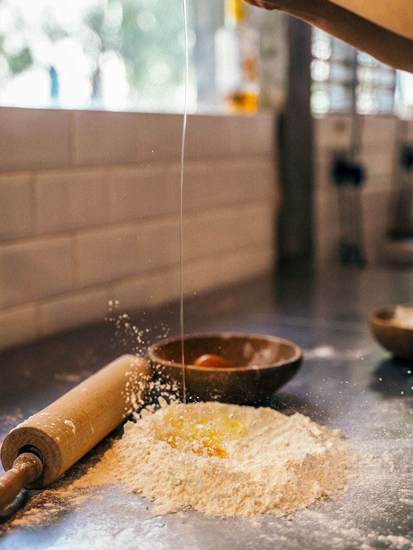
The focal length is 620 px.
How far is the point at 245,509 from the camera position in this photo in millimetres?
538

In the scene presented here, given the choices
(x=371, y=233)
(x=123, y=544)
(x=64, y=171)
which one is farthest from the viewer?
(x=371, y=233)

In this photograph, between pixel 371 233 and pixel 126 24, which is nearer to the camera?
pixel 126 24

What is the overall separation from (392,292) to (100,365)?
876 mm

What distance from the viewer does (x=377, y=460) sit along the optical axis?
64cm

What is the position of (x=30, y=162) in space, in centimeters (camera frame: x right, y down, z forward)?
(-32, -21, 112)

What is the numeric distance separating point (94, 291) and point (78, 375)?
0.40 m

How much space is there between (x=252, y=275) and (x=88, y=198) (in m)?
0.72

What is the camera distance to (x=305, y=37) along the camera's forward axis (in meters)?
1.95

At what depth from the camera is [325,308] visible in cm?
140

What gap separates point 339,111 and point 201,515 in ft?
6.58

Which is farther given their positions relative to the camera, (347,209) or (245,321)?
(347,209)

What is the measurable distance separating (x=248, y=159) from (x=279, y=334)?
0.78 metres

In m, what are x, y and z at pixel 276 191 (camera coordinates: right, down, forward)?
(0.22, -0.27, 1.97)

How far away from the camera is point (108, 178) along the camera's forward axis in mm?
1312

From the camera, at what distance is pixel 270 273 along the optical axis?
1.91 m

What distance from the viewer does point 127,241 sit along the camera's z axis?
1.38 m

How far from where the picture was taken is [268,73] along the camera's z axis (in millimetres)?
1901

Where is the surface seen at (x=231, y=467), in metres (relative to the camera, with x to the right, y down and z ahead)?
(0.02, 0.18, 0.59)

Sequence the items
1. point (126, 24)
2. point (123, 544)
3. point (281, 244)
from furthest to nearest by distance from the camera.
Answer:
point (281, 244) → point (126, 24) → point (123, 544)

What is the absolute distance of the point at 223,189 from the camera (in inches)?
67.1

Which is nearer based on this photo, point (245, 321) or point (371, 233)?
point (245, 321)

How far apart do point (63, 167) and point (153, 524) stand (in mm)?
830
